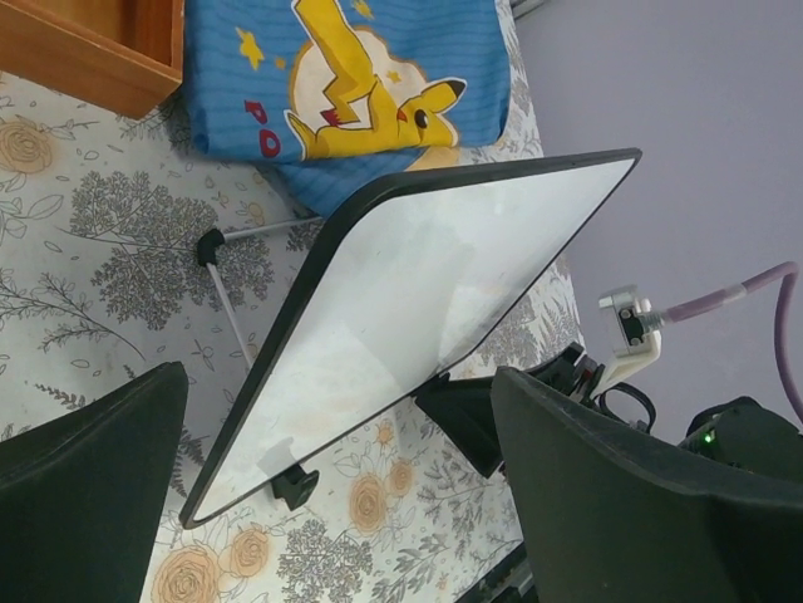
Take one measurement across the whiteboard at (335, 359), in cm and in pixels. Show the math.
Actual size: about 21.4 cm
Opposite edges: (190, 523), (509, 163)
Size in the image = sqrt((509 - 190)^2 + (523 - 163)^2) = 481 px
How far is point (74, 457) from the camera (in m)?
0.09
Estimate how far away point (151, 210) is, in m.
0.31
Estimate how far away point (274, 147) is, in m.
0.35
